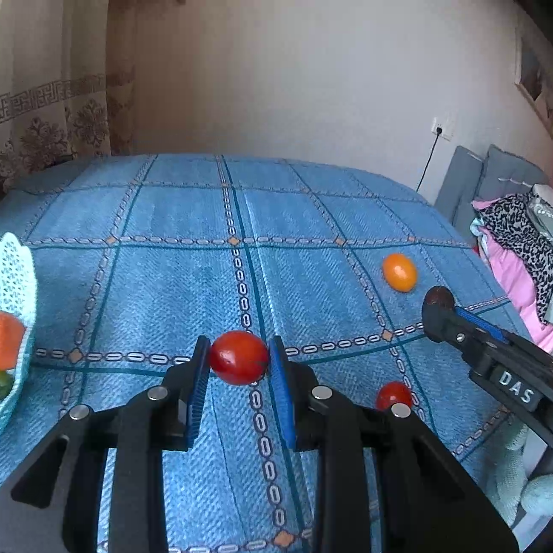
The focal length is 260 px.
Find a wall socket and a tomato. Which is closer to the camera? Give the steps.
Wall socket: pixel (437, 121), depth ≈ 90.0 cm
Tomato: pixel (239, 357), depth ≈ 10.8 cm
Comparison: 10.8 < 90.0
Closer to the camera: tomato
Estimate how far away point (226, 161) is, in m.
0.436
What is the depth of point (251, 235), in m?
0.277
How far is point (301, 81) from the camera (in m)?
0.836
